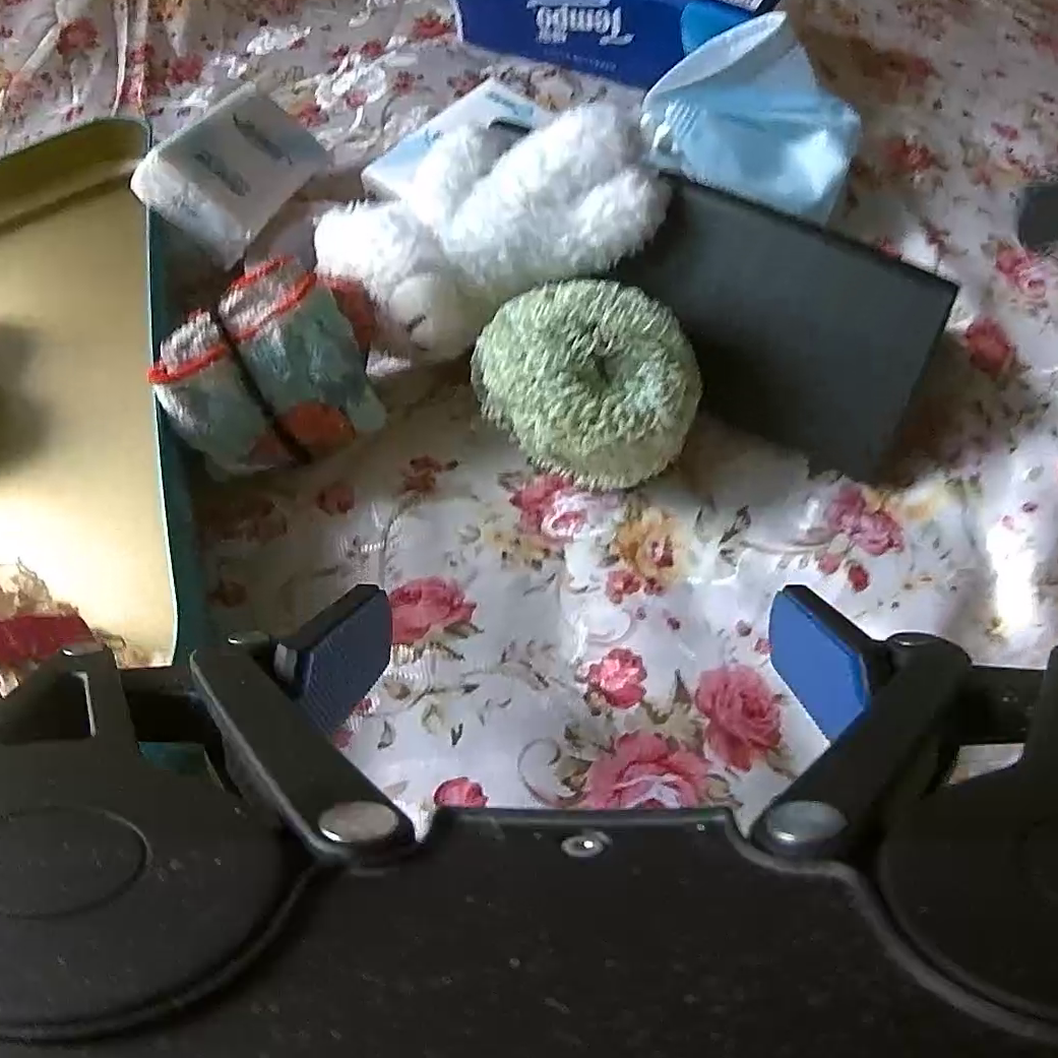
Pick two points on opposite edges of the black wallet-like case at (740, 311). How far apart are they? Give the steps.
Real span ≈ 9.8 cm
Endpoints: (625, 260), (921, 392)
Span in pixels = √((921 − 625)² + (392 − 260)²) = 324 px
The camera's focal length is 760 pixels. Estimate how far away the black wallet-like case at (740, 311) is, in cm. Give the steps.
Distance from the camera = focal length × real span / span in pixels = 760 × 9.8 / 324 = 23.0 cm
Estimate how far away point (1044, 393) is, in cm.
23.2
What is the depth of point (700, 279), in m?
0.23
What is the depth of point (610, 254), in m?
0.22
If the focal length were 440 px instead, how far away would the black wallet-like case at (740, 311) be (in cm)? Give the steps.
Distance from the camera = focal length × real span / span in pixels = 440 × 9.8 / 324 = 13.3 cm
